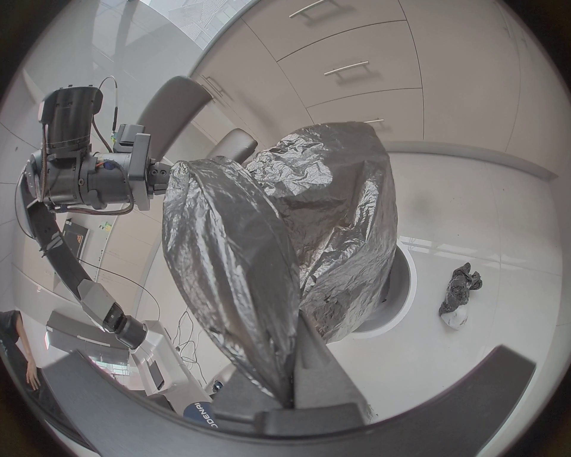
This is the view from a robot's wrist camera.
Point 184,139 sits 33.4 inches from the camera.
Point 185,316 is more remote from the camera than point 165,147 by 16.9 inches.
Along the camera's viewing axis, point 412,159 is 21.2 inches out.
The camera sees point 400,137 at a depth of 18.7 inches.
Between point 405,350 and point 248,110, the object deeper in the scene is point 248,110.
